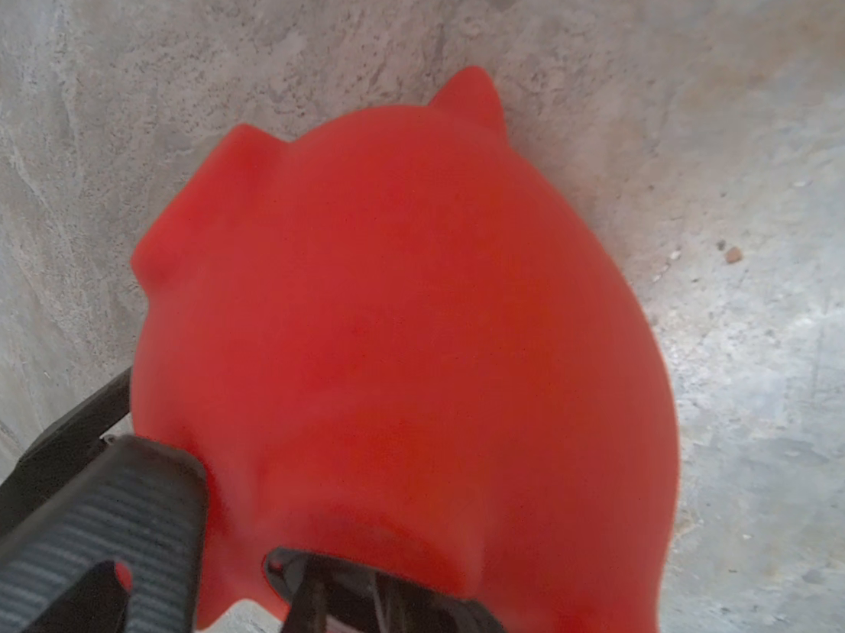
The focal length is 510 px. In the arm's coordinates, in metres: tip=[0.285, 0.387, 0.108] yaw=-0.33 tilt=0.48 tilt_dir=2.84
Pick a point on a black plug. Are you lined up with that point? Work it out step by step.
Black plug: pixel (448, 621)
Where the gripper would land: (492, 343)
Gap right in the image ~ 0.018 m (as if seen from straight overhead; perspective puts the point's pixel left of the landing spot)
Gap up in the image ~ 0.012 m (as if seen from straight overhead; perspective puts the point's pixel below the landing spot)
Image right, in the arm's axes = (cos(yaw), sin(yaw)) = (cos(-0.33), sin(-0.33)) = (0.946, -0.324)
Image up, in the arm's axes = (-sin(yaw), cos(yaw)) = (0.324, 0.946)
Move = gap right * image right + gap up * image up = 0.018 * (0.946, -0.324) + 0.012 * (0.324, 0.946) = (0.021, 0.006) m
Target = tip + move = (0.285, 0.387) + (0.021, 0.006) = (0.306, 0.393) m
Length of the move = sqrt(0.021**2 + 0.006**2) = 0.022 m
Lined up (within 0.02 m)? 0.022 >= 0.02, so no
